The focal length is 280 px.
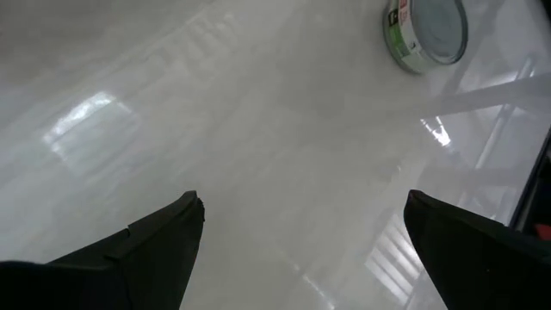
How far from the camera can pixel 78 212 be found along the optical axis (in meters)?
0.153

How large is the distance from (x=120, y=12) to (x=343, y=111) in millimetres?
177

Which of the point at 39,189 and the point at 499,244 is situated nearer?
the point at 499,244

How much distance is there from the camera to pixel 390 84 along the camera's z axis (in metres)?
0.272

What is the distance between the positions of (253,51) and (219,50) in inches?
1.04

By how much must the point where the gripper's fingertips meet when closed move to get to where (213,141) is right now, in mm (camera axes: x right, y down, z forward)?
(-54, -30, 80)

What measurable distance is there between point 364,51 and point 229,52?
132 mm

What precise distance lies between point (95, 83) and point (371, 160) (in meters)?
0.219

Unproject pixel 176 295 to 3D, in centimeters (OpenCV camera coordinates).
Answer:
(-3.1, 4.2, 8.3)

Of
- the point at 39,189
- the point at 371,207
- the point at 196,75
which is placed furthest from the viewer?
the point at 371,207

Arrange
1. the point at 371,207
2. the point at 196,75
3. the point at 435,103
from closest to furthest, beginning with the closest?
the point at 196,75, the point at 371,207, the point at 435,103

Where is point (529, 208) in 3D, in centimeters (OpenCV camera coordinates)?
(35.0, 7.1, 38.3)

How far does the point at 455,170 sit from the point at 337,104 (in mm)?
179

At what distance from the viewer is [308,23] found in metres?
0.230

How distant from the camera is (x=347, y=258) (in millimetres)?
238

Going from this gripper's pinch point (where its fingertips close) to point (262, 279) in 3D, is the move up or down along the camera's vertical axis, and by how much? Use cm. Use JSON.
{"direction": "down", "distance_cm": 6.9}

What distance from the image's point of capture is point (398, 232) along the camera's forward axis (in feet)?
0.880

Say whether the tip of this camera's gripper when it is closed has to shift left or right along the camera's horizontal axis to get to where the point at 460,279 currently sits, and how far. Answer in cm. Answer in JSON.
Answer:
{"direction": "right", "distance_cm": 4.1}

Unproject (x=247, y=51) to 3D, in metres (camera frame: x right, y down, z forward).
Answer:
(-0.022, -0.078, 0.204)

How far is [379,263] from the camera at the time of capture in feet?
0.837

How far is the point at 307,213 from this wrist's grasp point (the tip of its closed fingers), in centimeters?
11.6

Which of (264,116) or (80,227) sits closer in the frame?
(80,227)

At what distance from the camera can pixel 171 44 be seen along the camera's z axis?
17.9 centimetres

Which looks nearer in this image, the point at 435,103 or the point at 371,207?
the point at 371,207

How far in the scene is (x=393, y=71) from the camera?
27.6 centimetres

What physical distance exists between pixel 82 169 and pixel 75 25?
8.1 centimetres

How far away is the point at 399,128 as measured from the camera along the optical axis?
27.5 centimetres
